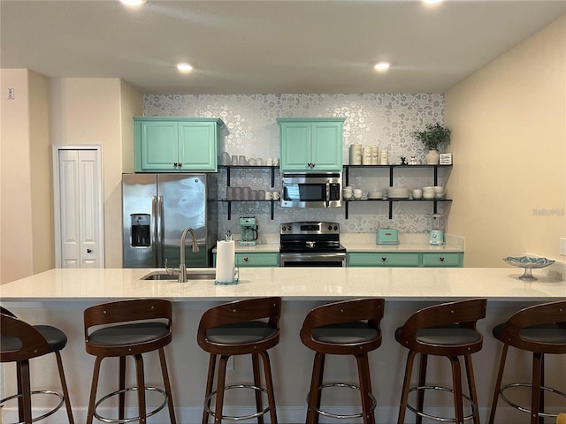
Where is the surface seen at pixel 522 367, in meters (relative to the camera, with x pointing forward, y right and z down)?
(2.50, 1.47, 0.96)

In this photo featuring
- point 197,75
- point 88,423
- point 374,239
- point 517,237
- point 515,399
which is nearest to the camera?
point 88,423

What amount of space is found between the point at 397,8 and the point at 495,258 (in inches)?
91.4

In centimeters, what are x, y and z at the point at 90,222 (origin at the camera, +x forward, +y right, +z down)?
(434, -206, 11)

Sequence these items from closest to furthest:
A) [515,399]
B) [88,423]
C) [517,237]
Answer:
1. [88,423]
2. [515,399]
3. [517,237]

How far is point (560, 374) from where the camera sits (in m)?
2.52

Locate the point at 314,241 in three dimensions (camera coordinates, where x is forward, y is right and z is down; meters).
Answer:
(4.79, 0.37, 0.35)

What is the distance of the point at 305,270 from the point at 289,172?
1.87 meters

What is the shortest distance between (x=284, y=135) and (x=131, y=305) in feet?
9.60

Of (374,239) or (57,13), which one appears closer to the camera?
(57,13)

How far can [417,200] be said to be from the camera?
182 inches

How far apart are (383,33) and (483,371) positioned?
242cm

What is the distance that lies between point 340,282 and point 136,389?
4.35ft

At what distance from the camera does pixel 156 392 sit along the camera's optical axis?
252 cm

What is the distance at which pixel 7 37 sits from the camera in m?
3.10

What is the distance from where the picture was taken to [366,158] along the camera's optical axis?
4676 mm

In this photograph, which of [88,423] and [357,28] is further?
[357,28]

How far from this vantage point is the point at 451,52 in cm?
343

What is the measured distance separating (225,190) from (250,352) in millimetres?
3073

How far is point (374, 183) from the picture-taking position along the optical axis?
16.1 ft

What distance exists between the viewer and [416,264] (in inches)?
170

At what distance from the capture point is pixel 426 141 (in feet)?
15.5
